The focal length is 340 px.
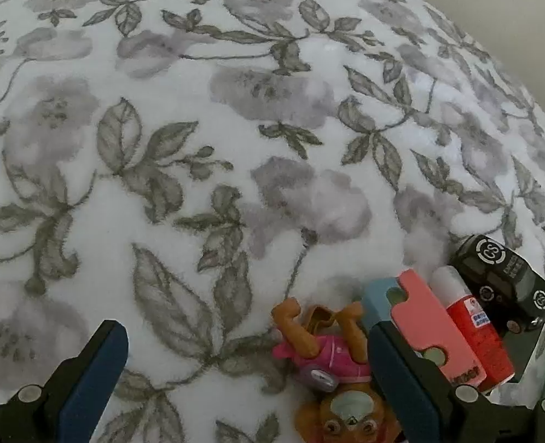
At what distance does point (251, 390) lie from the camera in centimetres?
13.9

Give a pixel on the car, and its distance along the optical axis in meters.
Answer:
(502,282), 0.153 meters

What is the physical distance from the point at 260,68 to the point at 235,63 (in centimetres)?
1.6

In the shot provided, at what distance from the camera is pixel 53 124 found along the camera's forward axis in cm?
15.7

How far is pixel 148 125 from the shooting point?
0.17 metres

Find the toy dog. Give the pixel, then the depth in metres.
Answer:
[329, 384], 0.125 metres

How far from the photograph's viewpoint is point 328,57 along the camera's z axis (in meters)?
0.22

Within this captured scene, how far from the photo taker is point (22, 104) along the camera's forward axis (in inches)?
6.14

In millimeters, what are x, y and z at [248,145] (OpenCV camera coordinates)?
(-13, -42, 180)

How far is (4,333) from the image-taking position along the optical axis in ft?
0.38

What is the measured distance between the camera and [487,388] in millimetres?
129

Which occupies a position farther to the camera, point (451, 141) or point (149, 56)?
point (451, 141)

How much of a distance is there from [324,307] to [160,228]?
8.6 cm

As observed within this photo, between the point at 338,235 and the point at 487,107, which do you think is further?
the point at 487,107

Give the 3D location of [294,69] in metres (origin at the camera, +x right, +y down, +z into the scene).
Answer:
(0.016, -0.103, 0.211)

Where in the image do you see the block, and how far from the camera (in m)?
(428, 329), 0.133 m

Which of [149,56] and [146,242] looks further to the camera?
[149,56]

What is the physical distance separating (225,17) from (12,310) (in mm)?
235

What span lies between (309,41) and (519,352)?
0.26m

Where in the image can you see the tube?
(474, 329)

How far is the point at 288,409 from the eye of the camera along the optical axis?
14.0cm
